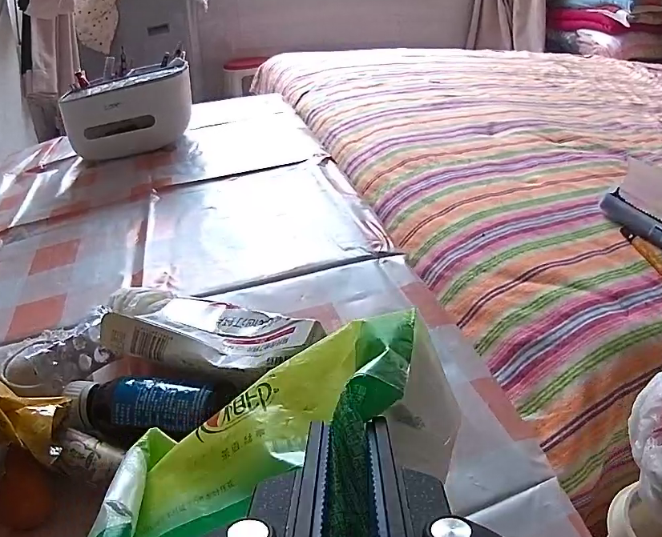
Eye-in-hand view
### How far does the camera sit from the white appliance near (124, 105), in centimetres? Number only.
64.9

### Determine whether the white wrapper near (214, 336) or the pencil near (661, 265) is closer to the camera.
white wrapper

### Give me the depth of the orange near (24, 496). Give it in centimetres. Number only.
21.2

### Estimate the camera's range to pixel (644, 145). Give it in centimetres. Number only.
69.2

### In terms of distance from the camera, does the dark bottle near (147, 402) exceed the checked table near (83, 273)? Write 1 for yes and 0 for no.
0

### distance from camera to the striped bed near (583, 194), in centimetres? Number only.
50.8

